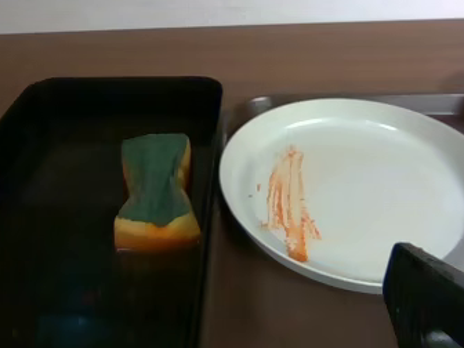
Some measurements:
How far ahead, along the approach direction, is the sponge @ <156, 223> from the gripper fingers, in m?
0.153 m
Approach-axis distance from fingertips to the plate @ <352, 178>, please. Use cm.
20.6 cm
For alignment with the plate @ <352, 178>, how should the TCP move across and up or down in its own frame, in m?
Right 0.137 m and down 0.118 m
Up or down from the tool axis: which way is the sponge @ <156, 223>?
Down
